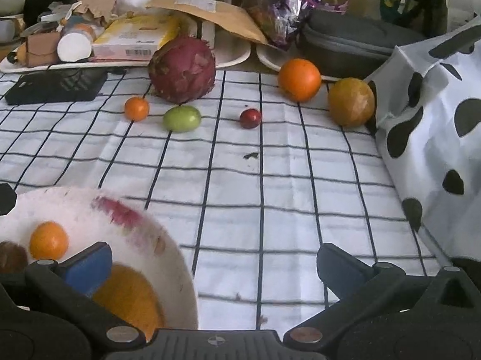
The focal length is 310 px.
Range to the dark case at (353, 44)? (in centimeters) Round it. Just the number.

34

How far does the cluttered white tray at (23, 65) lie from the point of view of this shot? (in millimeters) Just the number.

425

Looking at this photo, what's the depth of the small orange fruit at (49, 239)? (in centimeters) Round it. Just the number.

19

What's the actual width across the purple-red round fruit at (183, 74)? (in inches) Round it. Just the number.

3

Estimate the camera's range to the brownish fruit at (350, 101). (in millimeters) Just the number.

308

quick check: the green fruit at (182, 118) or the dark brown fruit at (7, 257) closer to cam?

dark brown fruit

